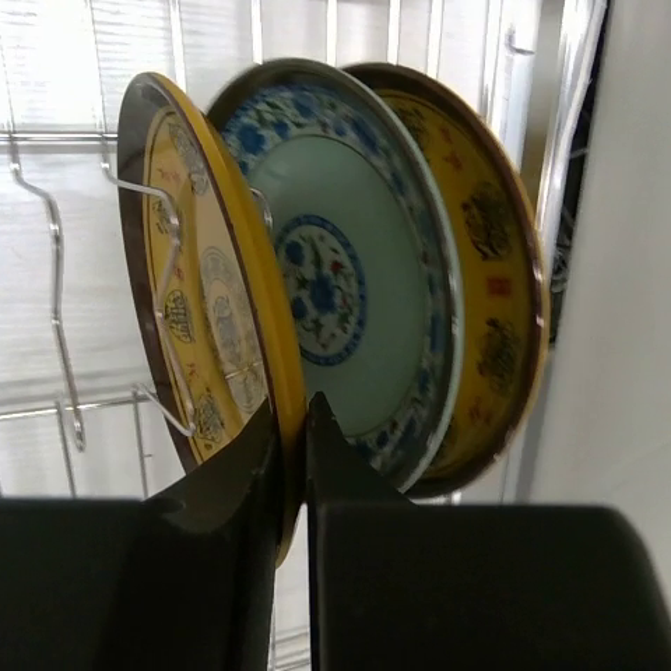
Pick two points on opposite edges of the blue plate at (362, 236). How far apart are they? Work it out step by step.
Real span ≈ 12.0 cm
Edges: (288, 59), (434, 455)
Span in pixels = √((434 − 288)² + (455 − 59)²) = 422 px
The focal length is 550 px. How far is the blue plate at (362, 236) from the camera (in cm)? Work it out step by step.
Depth = focal length × real span / span in pixels = 550 × 12.0 / 422 = 15.6 cm
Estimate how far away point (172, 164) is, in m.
0.177
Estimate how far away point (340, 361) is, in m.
0.188
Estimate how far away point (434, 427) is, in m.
0.149
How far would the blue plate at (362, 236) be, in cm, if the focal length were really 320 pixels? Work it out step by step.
Depth = focal length × real span / span in pixels = 320 × 12.0 / 422 = 9.1 cm
